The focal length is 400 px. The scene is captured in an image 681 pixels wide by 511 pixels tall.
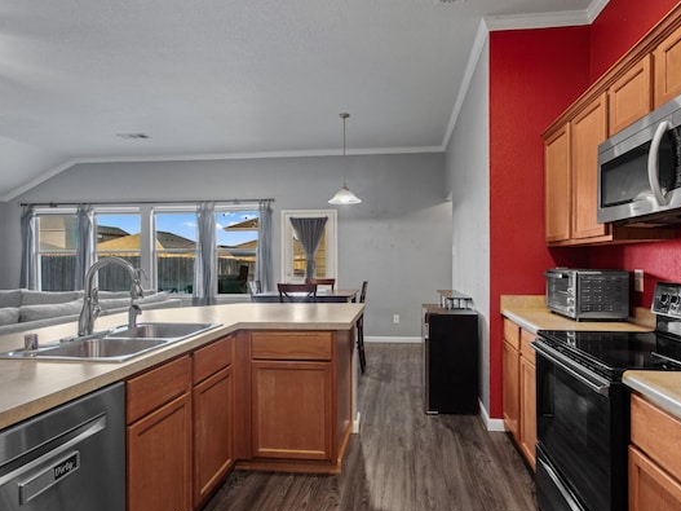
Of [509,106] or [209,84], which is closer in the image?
[509,106]

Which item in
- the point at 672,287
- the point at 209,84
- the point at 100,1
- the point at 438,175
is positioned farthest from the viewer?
the point at 438,175

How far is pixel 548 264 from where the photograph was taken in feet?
8.84

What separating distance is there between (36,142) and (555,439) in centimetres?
719

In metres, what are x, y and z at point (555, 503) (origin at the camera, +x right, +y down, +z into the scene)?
(0.91, 1.05, 1.62)

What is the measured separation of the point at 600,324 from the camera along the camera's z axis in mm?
2062

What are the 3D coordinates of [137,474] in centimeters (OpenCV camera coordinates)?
(-72, 78, 148)

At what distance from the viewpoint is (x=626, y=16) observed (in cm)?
222

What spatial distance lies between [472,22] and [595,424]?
269 cm

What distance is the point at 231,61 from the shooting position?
343 centimetres

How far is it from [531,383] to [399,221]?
3990 mm

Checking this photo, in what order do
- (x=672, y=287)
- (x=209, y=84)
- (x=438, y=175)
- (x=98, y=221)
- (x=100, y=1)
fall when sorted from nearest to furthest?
(x=672, y=287), (x=100, y=1), (x=209, y=84), (x=438, y=175), (x=98, y=221)

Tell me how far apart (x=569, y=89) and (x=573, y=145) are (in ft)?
2.30

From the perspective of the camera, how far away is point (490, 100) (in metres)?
2.77

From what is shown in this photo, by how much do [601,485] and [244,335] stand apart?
1.80 meters

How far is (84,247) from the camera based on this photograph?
667 centimetres

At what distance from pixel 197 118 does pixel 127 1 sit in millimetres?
2166

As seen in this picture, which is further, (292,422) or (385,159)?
(385,159)

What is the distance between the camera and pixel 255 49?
324cm

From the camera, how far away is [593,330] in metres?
1.87

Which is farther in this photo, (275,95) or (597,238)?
(275,95)

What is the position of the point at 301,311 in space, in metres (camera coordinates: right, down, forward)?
(-0.26, 0.38, 2.75)

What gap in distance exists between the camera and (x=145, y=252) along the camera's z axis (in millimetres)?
6679
